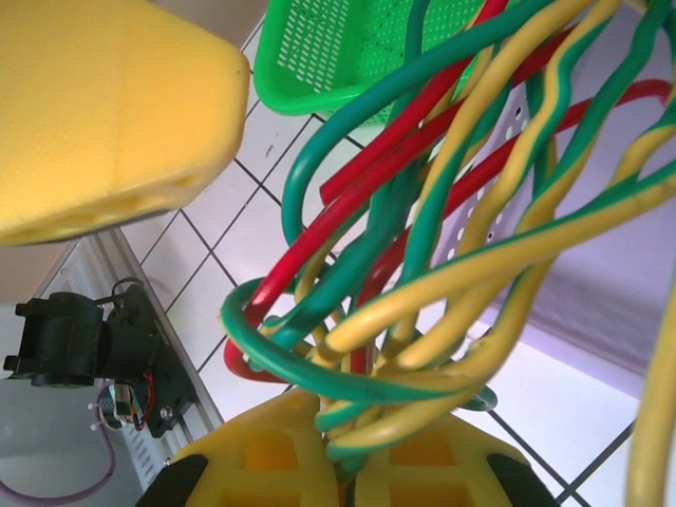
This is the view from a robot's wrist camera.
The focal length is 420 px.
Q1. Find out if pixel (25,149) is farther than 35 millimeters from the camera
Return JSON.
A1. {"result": true}

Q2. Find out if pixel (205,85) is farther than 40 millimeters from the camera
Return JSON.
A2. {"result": true}

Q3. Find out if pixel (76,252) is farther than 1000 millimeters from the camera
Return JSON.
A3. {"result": false}

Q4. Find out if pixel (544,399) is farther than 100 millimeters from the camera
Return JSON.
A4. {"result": true}

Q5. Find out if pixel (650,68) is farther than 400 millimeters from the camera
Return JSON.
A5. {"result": false}

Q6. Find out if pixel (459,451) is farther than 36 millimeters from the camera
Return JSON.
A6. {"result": true}

